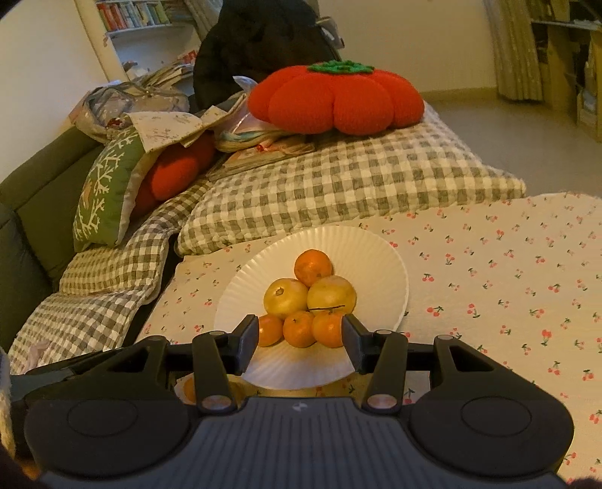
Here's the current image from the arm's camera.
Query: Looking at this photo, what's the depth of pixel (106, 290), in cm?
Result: I'd estimate 50.6 cm.
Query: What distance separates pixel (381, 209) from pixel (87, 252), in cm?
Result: I get 78.1 cm.
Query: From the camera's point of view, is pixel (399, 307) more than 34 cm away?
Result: No
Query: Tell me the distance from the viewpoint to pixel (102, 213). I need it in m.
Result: Approximately 0.483 m.
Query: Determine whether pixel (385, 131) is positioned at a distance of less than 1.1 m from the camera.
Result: Yes
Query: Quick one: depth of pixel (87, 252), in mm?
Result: The depth is 646 mm.
